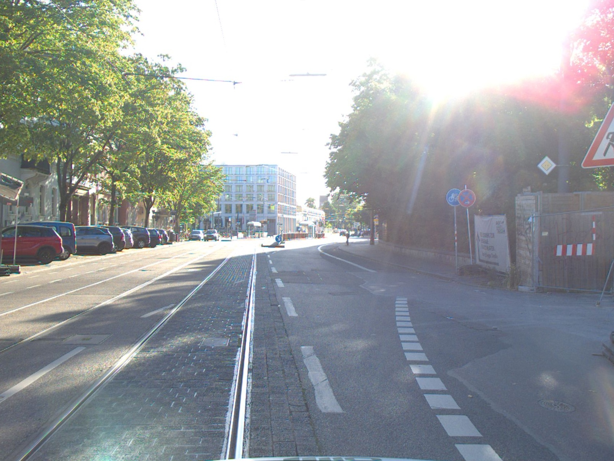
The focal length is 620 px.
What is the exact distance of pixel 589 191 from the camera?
18710mm

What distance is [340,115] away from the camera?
1952 inches

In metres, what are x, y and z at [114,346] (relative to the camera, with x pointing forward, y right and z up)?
(8.10, -2.53, -1.44)

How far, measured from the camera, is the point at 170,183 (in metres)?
57.4

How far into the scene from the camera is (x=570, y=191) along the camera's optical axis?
18.7 meters

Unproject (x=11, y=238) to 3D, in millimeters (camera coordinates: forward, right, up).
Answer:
(26689, -12805, -321)

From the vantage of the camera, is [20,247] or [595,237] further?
[20,247]

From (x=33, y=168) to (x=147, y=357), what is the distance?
36221mm

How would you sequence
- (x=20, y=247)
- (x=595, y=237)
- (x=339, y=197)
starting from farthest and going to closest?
(x=339, y=197) > (x=20, y=247) > (x=595, y=237)

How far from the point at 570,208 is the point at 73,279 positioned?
1530 cm

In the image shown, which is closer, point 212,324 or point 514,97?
point 212,324

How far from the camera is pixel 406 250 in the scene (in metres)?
38.6

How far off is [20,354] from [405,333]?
17.4 feet

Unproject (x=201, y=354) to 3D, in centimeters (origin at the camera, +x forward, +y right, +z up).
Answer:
(758, -130, -144)

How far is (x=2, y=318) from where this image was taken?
10.6 meters

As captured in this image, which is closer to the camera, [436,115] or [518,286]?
[518,286]

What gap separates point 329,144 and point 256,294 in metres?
37.2

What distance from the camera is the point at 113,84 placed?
78.1 ft

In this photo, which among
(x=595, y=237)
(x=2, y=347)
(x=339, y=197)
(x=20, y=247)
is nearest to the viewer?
(x=2, y=347)

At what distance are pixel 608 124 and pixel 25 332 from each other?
840 cm

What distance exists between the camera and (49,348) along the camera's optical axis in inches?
312

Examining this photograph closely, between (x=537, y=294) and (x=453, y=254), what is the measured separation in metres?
11.8

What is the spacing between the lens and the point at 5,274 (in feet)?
69.2
